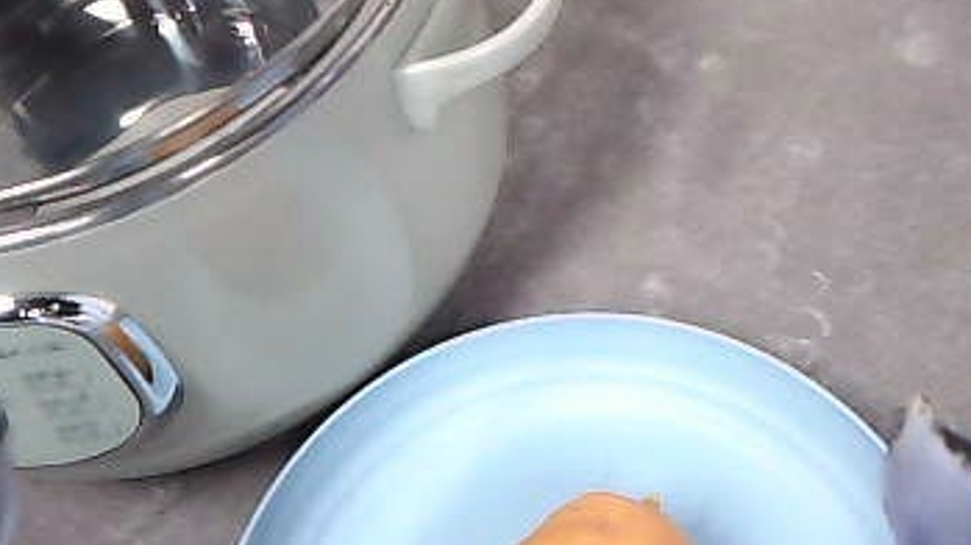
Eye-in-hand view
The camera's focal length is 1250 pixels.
If I'm the end effector, what's the offset to the plate at (374,540) from my fingertips?
Answer: 2.3 centimetres left, 15.9 centimetres down, 19.8 centimetres forward
